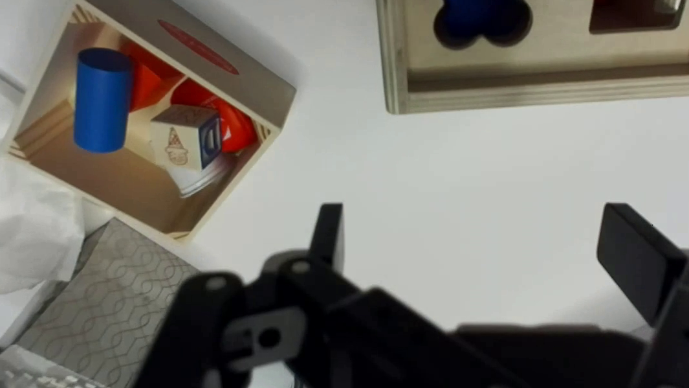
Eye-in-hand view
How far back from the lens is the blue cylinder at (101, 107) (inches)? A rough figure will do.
Estimated at 11 inches.
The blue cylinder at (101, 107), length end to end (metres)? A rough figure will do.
0.07 metres end to end.
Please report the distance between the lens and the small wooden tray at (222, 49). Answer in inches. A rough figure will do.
The camera is 12 inches from the small wooden tray at (222, 49).
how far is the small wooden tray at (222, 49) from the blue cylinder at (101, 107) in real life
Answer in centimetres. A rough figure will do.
I get 8 centimetres.
